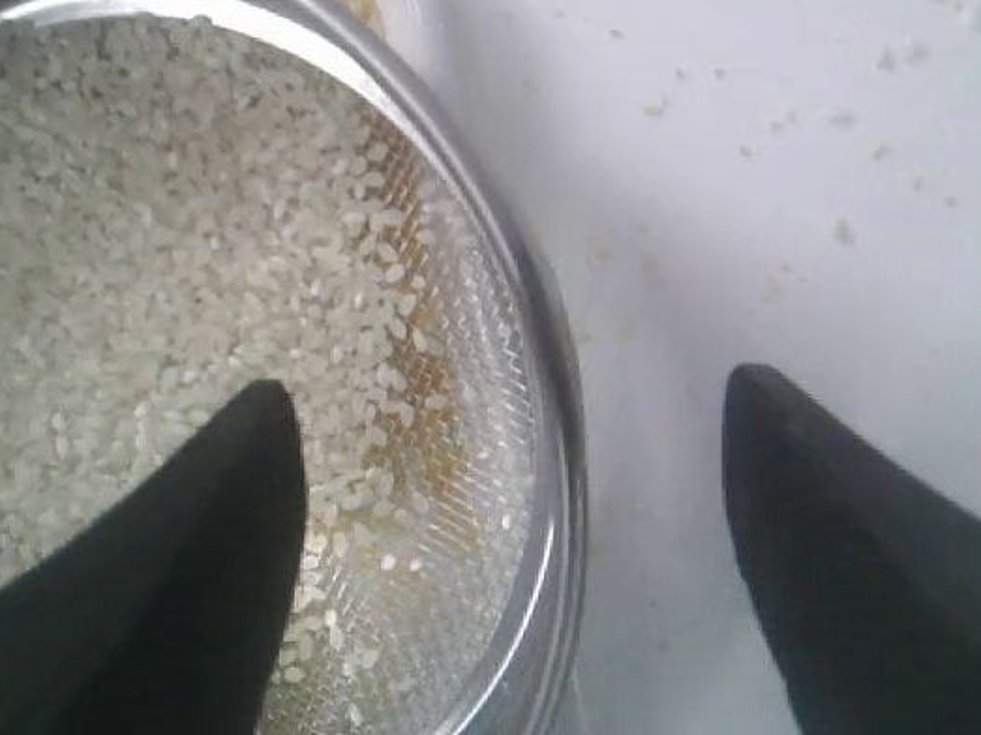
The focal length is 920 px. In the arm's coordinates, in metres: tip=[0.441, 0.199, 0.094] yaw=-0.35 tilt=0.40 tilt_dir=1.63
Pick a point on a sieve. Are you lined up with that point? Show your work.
Sieve: pixel (496, 293)
Spot straight below the gripper: (526, 426)
Gap right in the image ~ -0.005 m
Gap up in the image ~ 0.024 m
Image right, in the arm's axes = (cos(yaw), sin(yaw)) = (cos(-0.35), sin(-0.35)) = (0.939, -0.343)
Image up, in the arm's axes = (-sin(yaw), cos(yaw)) = (0.343, 0.939)
Move = gap right * image right + gap up * image up = -0.005 * (0.939, -0.343) + 0.024 * (0.343, 0.939) = (0.004, 0.024) m
New position = tip + move = (0.441, 0.199) + (0.004, 0.024) = (0.445, 0.223) m
Length of the move = sqrt(0.004**2 + 0.024**2) = 0.024 m
Lined up (within 0.02 m)? 0.024 >= 0.02, so no
